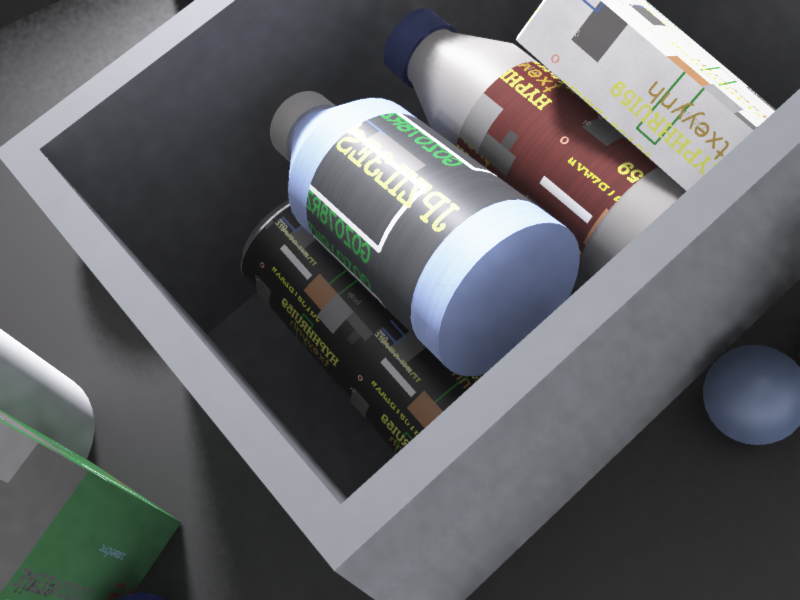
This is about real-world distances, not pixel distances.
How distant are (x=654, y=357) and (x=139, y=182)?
21.4 cm

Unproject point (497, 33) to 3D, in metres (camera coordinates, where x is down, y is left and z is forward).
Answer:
(-0.138, -0.051, 0.472)

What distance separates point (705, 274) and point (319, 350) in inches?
6.00

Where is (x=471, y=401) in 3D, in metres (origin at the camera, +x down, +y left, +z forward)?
(0.029, -0.020, 0.257)

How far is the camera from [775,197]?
299 mm

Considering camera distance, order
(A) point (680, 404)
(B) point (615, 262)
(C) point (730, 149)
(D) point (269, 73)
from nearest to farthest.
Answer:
(B) point (615, 262), (C) point (730, 149), (D) point (269, 73), (A) point (680, 404)

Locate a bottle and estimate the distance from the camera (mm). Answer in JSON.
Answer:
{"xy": [531, 133], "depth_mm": 331}

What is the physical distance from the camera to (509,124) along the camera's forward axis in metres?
0.335

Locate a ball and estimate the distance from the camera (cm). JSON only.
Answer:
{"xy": [754, 394], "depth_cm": 37.4}

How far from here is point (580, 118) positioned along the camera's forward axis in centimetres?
33.0

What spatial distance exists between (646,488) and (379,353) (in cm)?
14.3

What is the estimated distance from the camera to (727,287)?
1.116 feet

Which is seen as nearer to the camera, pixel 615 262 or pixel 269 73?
pixel 615 262

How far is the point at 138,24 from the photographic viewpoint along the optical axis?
0.585m

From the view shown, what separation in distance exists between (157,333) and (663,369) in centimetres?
19.6

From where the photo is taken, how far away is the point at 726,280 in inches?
13.04

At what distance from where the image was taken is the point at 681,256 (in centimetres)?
27.0

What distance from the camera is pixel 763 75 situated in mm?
430

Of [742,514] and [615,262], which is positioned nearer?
[615,262]
